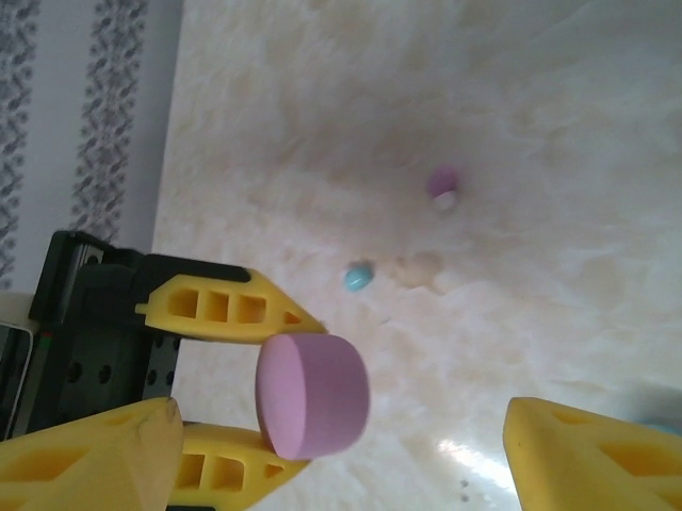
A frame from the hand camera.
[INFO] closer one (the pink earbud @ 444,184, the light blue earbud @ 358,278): the pink earbud
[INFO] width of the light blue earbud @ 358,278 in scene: 0.8 inches
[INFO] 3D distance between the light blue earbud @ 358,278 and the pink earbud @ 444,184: 3.6 inches
